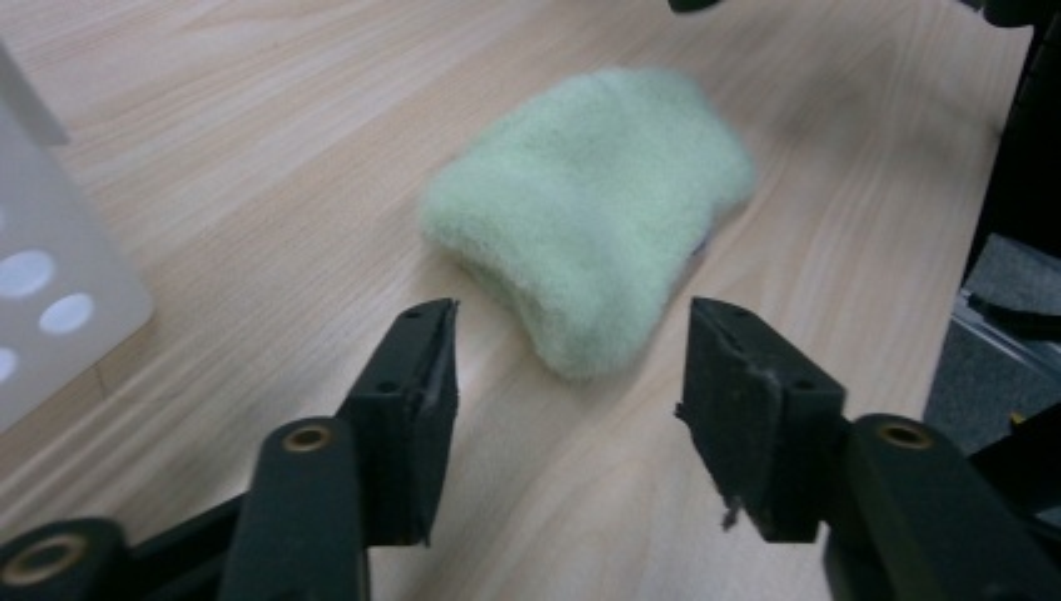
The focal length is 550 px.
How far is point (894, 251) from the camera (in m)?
0.195
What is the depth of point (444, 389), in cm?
9.1
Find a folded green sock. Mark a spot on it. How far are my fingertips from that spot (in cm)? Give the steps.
Where the fingertips would meet: at (576, 336), depth ≈ 11.4 cm
Folded green sock: at (589, 214), depth ≈ 14.0 cm
Ahead = object depth - fingertip depth = 14.0 - 11.4 = 2.6 cm
Right of the fingertips ≈ 0.6 cm
Down from the fingertips ≈ -3.0 cm
Total distance = √(ahead² + right² + down²) = √(2.6² + 0.6² + (-3.0)²) = 4.0 cm
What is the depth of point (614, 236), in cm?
14.3
